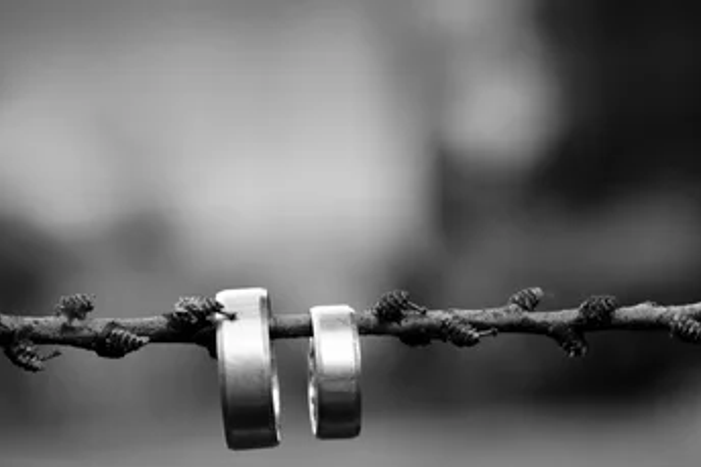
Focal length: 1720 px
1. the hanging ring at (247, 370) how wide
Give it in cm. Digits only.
0.8
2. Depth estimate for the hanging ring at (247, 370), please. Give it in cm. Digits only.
24.8
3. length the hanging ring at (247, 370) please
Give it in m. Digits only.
0.023
